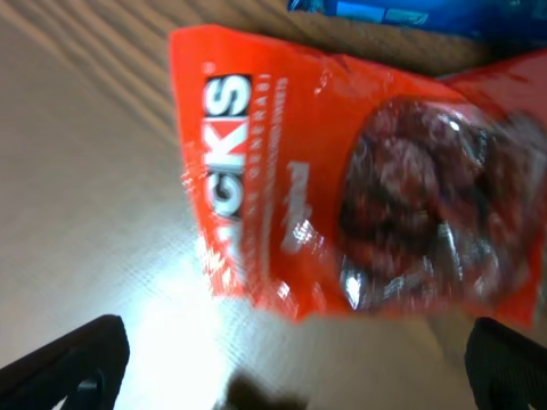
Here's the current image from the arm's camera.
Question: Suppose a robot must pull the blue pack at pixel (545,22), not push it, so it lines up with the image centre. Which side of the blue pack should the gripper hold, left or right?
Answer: left

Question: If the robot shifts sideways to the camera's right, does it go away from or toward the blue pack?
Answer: toward

